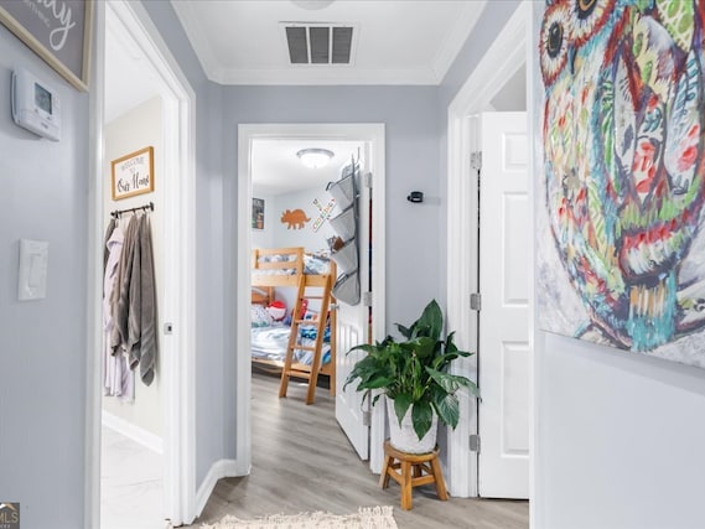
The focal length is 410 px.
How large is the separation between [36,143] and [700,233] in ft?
4.23

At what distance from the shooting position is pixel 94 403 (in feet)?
3.51

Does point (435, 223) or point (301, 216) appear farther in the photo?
point (301, 216)

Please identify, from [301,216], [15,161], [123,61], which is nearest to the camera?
[15,161]

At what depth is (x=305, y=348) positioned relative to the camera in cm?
420

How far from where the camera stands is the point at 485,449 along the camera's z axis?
2185mm

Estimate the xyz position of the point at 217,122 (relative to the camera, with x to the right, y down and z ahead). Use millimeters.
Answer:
(-798, -839, 2389)

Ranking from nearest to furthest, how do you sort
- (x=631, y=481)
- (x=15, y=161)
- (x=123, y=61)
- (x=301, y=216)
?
1. (x=15, y=161)
2. (x=631, y=481)
3. (x=123, y=61)
4. (x=301, y=216)

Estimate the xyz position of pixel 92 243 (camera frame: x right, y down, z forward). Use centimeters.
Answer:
(-69, -6, 106)

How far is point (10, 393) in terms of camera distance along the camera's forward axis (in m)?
0.78

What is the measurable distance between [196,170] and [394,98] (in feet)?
4.08

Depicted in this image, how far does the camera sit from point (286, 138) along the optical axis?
2.47m

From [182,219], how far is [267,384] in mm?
2870

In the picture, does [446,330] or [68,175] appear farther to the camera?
[446,330]

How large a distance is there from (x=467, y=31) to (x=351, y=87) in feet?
2.44

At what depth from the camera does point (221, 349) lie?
236 centimetres

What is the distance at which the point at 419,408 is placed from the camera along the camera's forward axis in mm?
1999

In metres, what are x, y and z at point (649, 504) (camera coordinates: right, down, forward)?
(0.63, 0.51, 0.90)

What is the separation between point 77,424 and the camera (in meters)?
1.01

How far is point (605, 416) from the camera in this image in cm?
103

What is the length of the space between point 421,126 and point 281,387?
2.77m

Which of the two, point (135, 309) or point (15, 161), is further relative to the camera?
point (135, 309)

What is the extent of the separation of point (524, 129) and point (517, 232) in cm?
53
